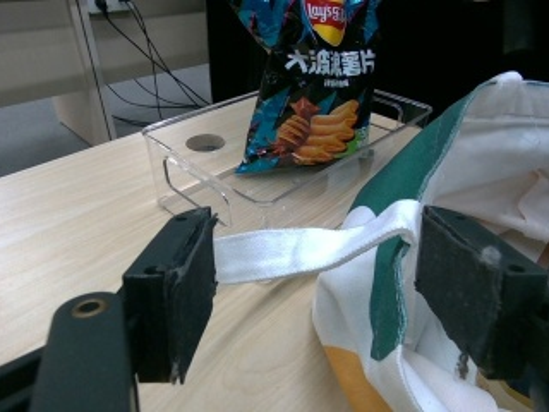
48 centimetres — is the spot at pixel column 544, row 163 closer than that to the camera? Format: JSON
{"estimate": true}
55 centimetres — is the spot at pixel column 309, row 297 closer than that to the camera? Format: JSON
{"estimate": true}
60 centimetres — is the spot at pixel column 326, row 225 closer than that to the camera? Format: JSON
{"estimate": true}
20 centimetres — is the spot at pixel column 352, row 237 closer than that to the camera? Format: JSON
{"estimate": true}
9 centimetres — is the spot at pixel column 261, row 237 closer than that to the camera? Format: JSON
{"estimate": false}
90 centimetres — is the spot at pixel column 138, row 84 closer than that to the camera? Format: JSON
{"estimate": false}
